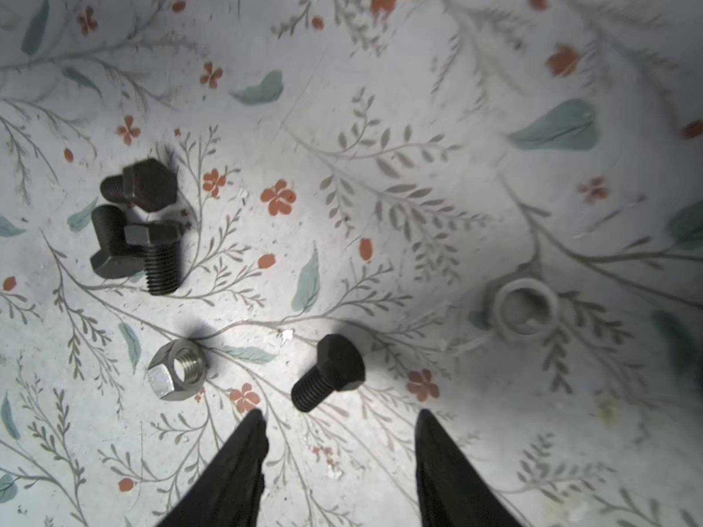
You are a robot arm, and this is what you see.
Q1. Does the stowed screw seen at (x=154, y=236) fall inside the right half of the frame?
1) no
2) yes
A1. 1)

Q2. Does a tool sliding straight from the black screw seen at (x=336, y=374) to the stowed screw seen at (x=154, y=236) move toward the image's right edge?
1) yes
2) no
A2. 2)

Q3. If you scanned the image starting at its left edge, which would you reach last, the black screw seen at (x=336, y=374) or the silver nut seen at (x=186, y=363)?
1) the black screw
2) the silver nut
A3. 1)

Q4. If one arm comes in from the left edge of the photo and another from the right, which arm is nearer to the silver nut seen at (x=186, y=363), right or left?
1) right
2) left
A4. 2)

